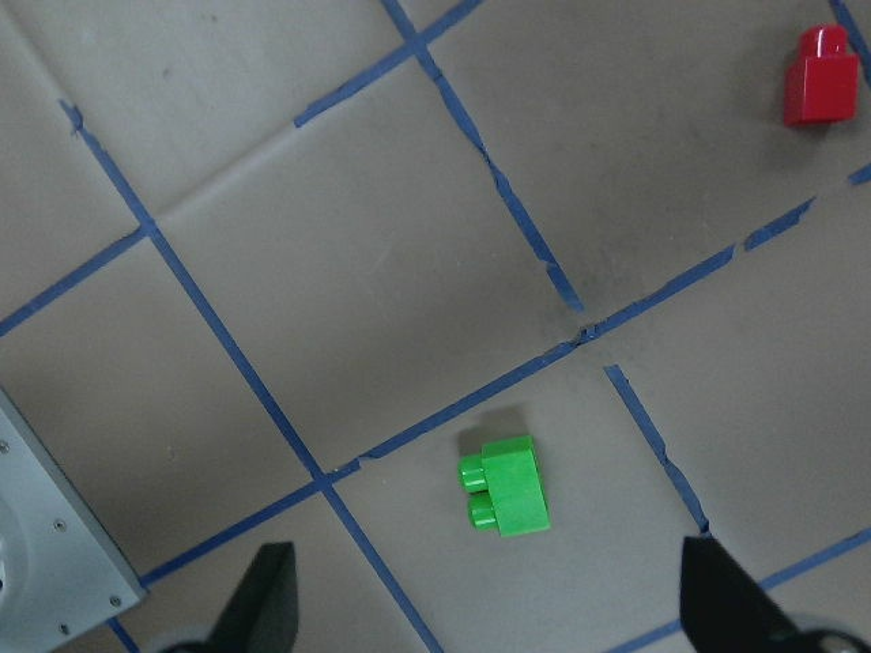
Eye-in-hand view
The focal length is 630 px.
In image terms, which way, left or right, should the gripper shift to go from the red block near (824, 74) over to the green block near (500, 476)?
Left.

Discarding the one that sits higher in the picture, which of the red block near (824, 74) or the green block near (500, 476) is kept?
The green block.

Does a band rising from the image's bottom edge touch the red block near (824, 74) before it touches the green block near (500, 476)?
No.

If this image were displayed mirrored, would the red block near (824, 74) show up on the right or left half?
Left.

